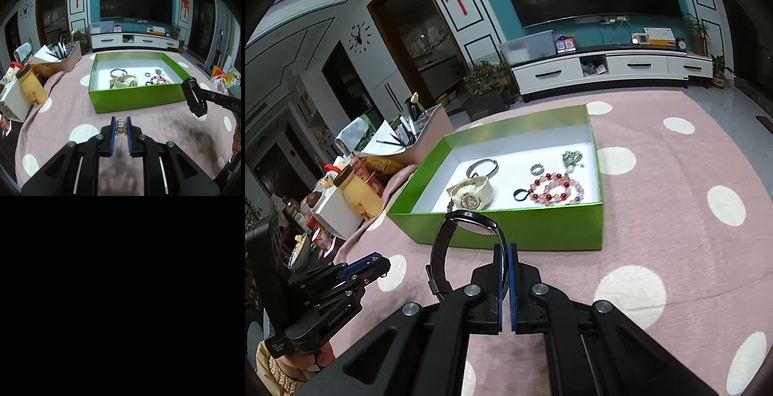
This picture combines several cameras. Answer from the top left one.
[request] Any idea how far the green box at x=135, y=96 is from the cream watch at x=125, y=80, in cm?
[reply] 6.7 centimeters
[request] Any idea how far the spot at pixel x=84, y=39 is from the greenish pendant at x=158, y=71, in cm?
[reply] 183.1 centimeters
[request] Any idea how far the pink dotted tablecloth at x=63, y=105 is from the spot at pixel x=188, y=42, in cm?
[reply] 321.6 centimeters
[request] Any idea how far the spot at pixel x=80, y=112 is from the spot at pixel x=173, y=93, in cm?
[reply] 23.8 centimeters
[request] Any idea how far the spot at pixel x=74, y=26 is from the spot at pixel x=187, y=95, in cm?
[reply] 224.4 centimeters
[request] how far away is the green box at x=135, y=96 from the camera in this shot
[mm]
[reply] 191 millimeters
